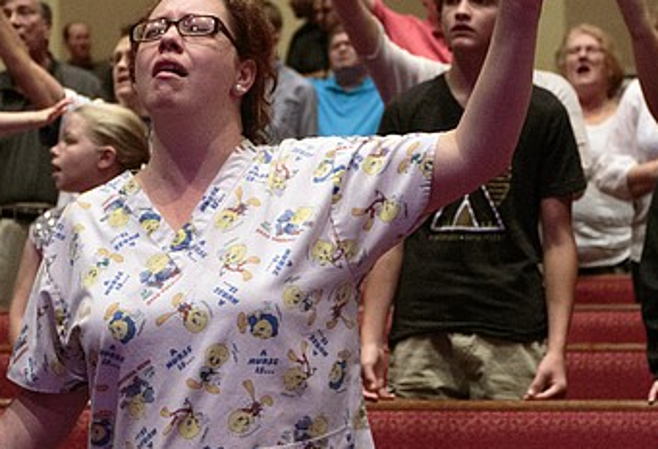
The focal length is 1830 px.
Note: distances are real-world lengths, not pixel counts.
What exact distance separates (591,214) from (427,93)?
1.67m

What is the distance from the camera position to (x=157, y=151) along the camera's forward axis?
228cm

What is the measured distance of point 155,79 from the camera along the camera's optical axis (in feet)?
7.33

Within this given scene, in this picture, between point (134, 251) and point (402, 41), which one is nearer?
point (134, 251)

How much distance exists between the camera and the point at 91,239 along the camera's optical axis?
2220 millimetres

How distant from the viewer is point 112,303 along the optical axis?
2.14 meters

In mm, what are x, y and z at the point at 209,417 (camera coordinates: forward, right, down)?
(2089, -136, 220)

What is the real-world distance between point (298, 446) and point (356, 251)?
0.79ft

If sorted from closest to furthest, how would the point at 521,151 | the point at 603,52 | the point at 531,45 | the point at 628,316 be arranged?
the point at 531,45, the point at 521,151, the point at 628,316, the point at 603,52

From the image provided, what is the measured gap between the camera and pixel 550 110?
146 inches

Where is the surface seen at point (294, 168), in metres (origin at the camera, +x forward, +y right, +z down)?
(2.22, -0.04, -0.07)

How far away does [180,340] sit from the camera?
2104 mm

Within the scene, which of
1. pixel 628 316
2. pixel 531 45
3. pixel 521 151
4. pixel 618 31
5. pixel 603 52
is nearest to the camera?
pixel 531 45

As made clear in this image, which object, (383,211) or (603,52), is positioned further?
(603,52)

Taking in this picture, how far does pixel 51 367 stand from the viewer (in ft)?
7.33

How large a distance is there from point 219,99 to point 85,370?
0.37 m

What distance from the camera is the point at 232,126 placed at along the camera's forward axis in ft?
7.52

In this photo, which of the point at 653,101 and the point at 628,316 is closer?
the point at 653,101

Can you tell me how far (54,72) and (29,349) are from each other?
3.97 meters

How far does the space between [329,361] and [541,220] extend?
166 cm

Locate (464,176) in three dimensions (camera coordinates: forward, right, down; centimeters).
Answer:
(216, 16, -6)

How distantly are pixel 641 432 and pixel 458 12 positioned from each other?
0.89 metres

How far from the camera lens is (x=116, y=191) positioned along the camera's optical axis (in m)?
2.29
